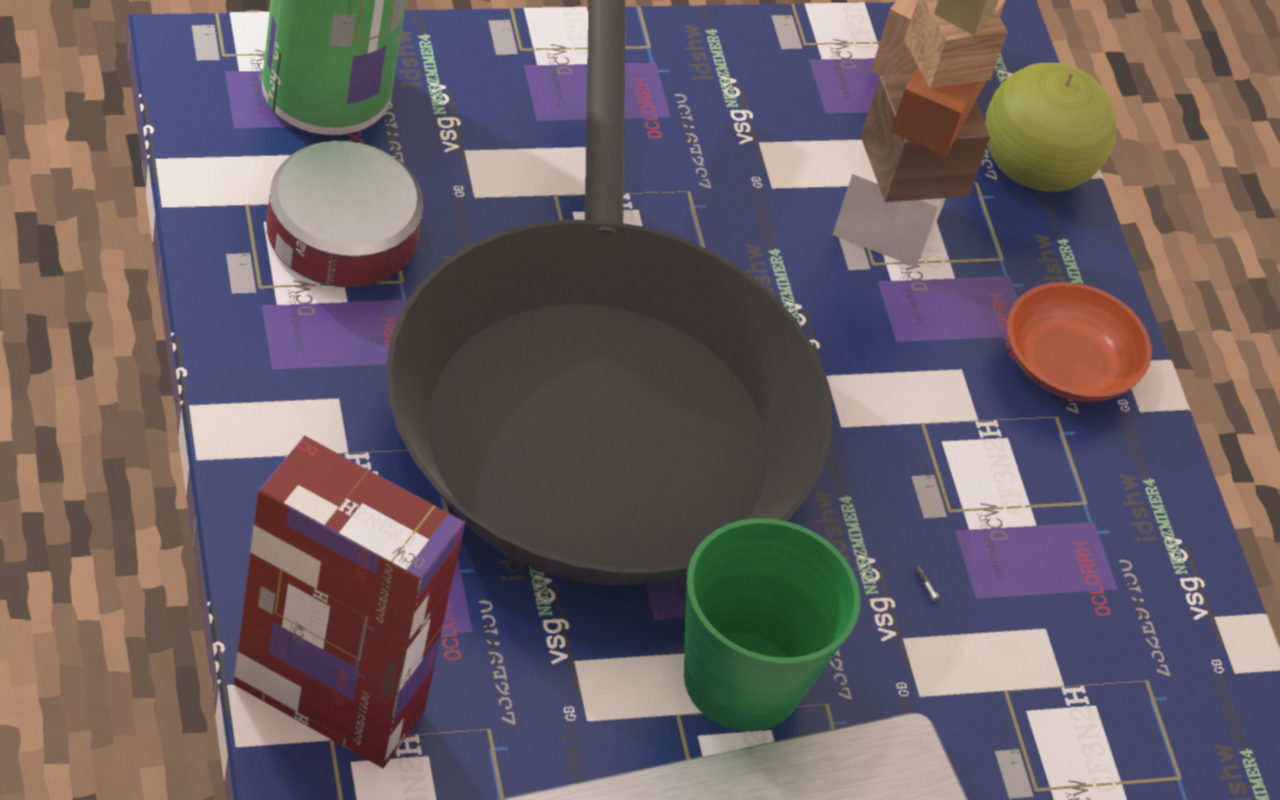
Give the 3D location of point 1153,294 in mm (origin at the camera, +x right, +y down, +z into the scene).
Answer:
(481, -99, 2976)

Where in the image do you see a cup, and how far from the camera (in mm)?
(765, 613), 1640 mm

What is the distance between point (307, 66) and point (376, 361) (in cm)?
17.9

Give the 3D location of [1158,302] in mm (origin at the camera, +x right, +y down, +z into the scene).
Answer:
(485, -91, 2970)

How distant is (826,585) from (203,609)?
0.320 metres

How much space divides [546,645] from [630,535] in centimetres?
8.5

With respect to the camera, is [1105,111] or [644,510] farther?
[1105,111]

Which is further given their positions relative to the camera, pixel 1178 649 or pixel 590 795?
pixel 1178 649

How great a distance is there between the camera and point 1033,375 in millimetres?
1775

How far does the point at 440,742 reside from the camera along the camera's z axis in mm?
1582

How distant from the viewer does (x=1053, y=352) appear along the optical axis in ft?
5.943

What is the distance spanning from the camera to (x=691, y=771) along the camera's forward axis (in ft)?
5.192

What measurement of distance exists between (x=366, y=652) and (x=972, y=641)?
351mm

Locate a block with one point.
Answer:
[952, 47]

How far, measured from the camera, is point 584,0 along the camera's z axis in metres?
3.094

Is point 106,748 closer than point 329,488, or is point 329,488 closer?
point 329,488

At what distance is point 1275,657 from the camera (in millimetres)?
1706

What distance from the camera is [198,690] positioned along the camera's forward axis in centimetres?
252.5

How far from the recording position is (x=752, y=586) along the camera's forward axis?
1629 millimetres
